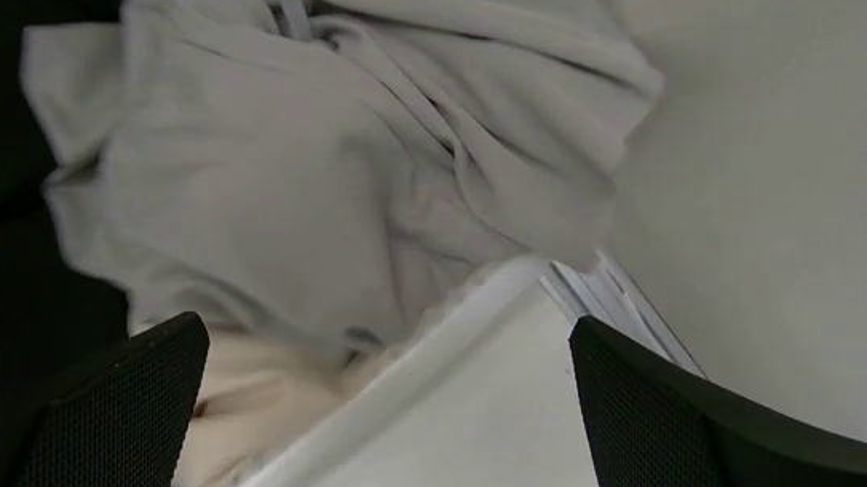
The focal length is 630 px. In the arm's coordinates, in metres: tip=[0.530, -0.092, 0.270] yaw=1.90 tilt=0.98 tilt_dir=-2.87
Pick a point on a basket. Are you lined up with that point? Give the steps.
Basket: at (444, 336)
Spot straight below the gripper: (374, 322)
Error right in the picture: about 0.029 m
Error up in the picture: about -0.006 m
Picture right, in the arm's axes = (cos(yaw), sin(yaw)) = (cos(1.90), sin(1.90)) = (-0.323, 0.946)
Picture up, in the arm's axes = (-sin(yaw), cos(yaw)) = (-0.946, -0.323)
Move = error right * picture right + error up * picture up = 0.029 * (-0.323, 0.946) + (-0.006) * (-0.946, -0.323) = (-0.004, 0.029) m
Goal = tip + move = (0.530, -0.092) + (-0.004, 0.029) = (0.526, -0.063) m
Length of the move = sqrt((-0.004)^2 + 0.029^2) = 0.029 m
Lined up (within 0.02 m)? 0.029 >= 0.02, so no
